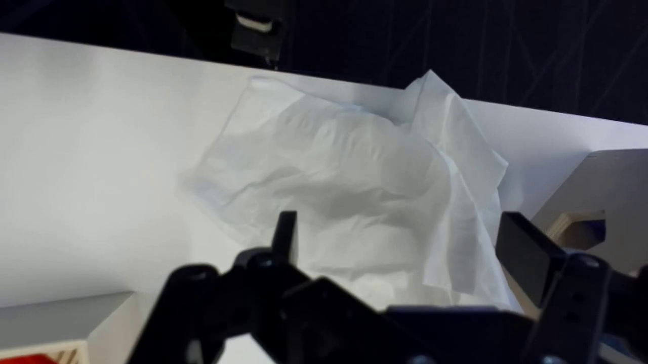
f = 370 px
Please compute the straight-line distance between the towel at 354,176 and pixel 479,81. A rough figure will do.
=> About 103 cm
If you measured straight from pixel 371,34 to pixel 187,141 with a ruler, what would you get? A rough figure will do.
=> About 94 cm
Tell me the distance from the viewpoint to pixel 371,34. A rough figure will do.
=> About 106 cm
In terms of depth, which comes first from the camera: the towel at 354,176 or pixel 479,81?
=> The towel at 354,176
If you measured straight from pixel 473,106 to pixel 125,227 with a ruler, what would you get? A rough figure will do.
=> About 24 cm
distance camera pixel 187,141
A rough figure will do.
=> About 23 cm
